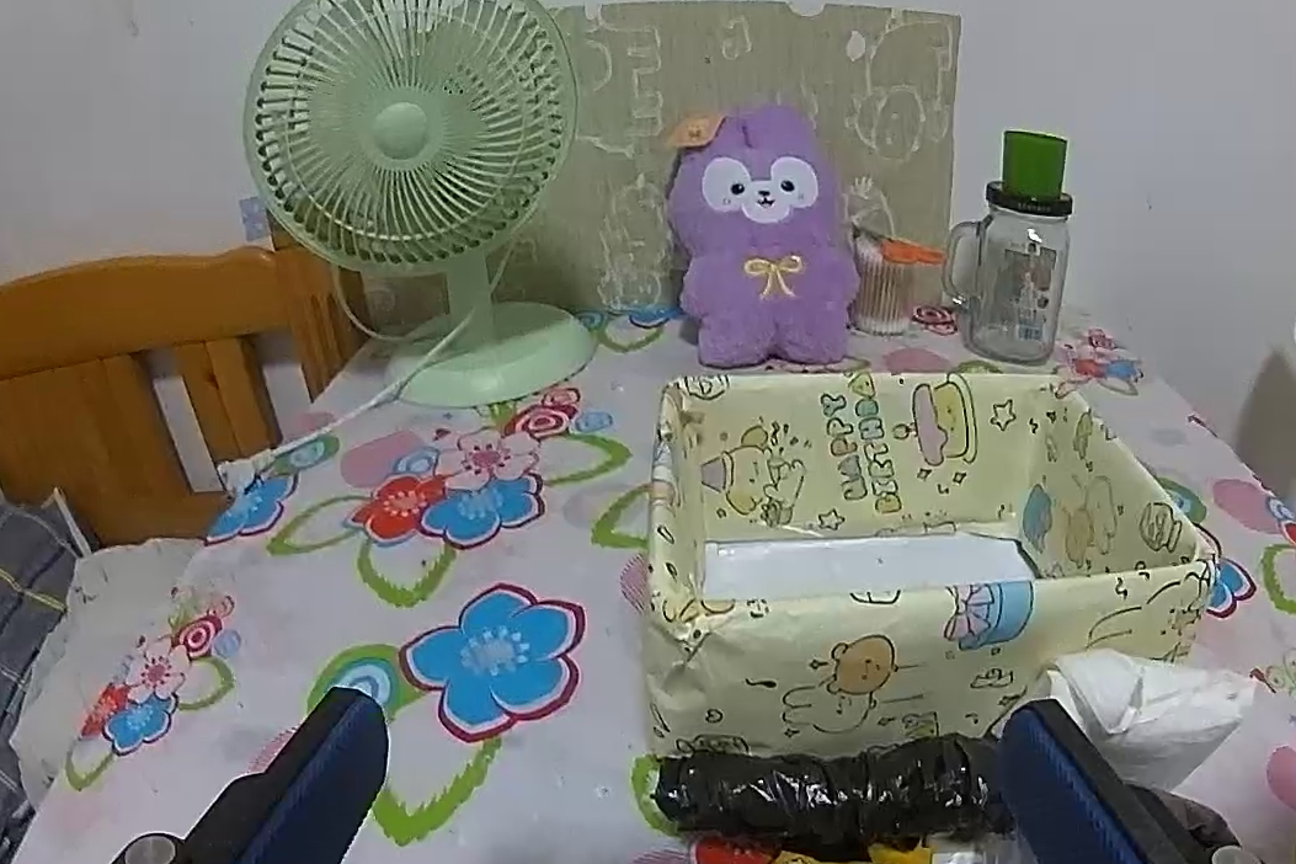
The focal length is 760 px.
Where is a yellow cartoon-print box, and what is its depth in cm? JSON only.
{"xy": [992, 449], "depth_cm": 35.1}
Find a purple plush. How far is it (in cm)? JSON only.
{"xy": [753, 206], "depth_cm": 55.2}
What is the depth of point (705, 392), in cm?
33.7
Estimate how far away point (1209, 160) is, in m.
0.605
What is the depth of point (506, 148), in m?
0.425
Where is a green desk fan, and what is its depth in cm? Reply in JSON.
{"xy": [411, 100], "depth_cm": 38.5}
